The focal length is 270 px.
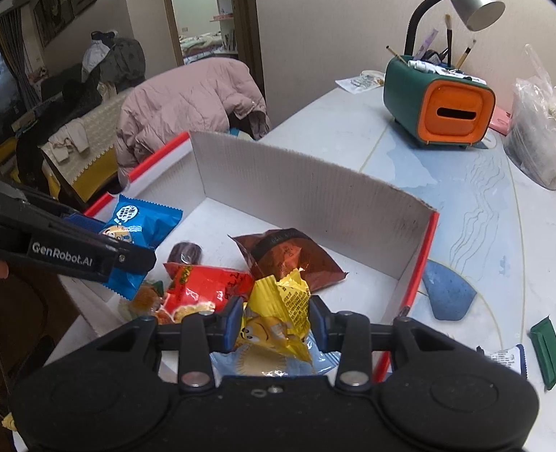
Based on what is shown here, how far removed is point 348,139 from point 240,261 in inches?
11.77

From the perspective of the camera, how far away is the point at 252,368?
0.168 meters

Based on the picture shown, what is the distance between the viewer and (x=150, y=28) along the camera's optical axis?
129.4 centimetres

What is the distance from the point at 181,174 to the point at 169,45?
1841 millimetres

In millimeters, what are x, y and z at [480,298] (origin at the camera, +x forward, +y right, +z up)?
(235, 233, -80)

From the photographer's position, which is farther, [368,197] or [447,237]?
[447,237]

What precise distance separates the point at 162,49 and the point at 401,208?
1989 mm

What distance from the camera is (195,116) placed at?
2.441 ft

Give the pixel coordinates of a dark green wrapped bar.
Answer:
[547, 348]

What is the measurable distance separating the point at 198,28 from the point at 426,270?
15.562 feet

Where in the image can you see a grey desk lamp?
(473, 6)

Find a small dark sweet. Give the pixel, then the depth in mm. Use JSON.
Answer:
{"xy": [185, 253], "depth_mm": 274}

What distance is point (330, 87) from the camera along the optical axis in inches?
37.28

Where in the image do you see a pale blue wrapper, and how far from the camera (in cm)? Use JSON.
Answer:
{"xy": [260, 363], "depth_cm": 17.0}

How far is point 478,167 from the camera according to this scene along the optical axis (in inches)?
15.42

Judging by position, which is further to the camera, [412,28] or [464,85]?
[412,28]

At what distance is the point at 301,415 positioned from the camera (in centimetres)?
4.5

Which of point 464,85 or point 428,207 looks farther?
point 464,85

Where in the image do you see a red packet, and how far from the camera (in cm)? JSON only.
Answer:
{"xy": [209, 285], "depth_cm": 20.4}

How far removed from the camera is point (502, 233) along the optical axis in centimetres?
29.2

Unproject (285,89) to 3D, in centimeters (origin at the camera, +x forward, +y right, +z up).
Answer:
(106.6, 3.2, 59.2)

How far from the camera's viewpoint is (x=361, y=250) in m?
0.266

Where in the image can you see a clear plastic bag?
(538, 133)
